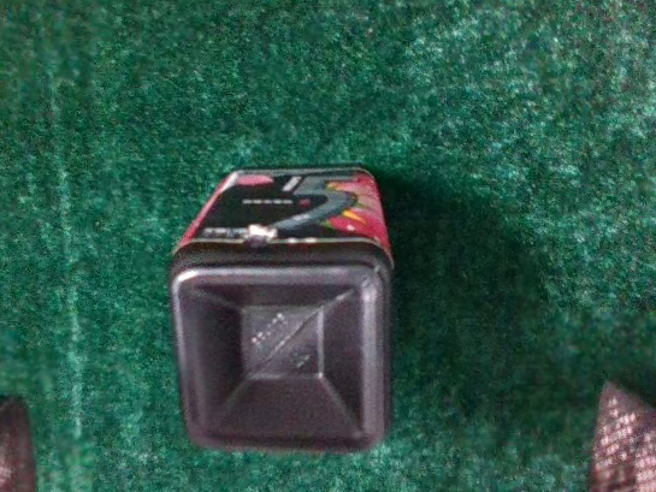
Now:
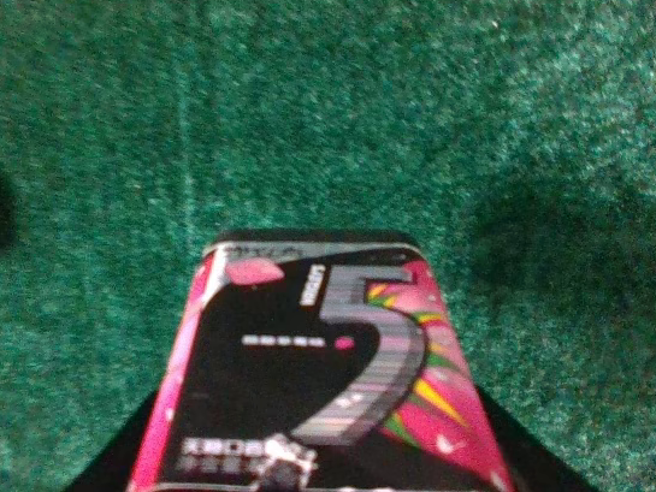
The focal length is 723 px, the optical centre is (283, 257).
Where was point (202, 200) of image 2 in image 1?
[79, 196]
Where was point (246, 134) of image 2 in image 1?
[126, 118]
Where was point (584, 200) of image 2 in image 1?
[492, 181]
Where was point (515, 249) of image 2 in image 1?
[426, 240]
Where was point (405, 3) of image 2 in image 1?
out of view
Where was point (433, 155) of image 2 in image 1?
[330, 136]
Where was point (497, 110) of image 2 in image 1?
[396, 84]
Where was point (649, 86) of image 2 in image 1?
[553, 52]
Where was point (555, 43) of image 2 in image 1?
[453, 10]
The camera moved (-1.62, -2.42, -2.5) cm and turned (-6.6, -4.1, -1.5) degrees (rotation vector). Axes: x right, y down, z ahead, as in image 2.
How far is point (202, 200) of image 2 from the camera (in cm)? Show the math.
In image 1: (79, 196)
Lens distortion: small
With the camera's turn undone = (79, 196) rotated by (6.6, 4.1, 1.5) degrees = (134, 108)
Shift in y = 108 - 200 = -92 px
Pixels from centre = 108 - 257 = -149 px
Depth = (focal length * move down - pixels from centre * move ahead) / shift = (723 * (-2.42) - (-149) * (-2.5)) / (-92) = (-1749.66 - 372.5) / (-92) = -2122.16 / (-92) = 23.1 cm
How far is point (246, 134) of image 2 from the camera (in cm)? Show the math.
In image 1: (126, 118)
Lens distortion: small
With the camera's turn undone = (126, 118) rotated by (6.6, 4.1, 1.5) degrees = (181, 28)
Shift in y = 28 - 134 = -106 px
Pixels from centre = 28 - 257 = -229 px
Depth = (focal length * move down - pixels from centre * move ahead) / shift = (723 * (-2.42) - (-229) * (-2.5)) / (-106) = (-1749.66 - 572.5) / (-106) = -2322.16 / (-106) = 21.9 cm
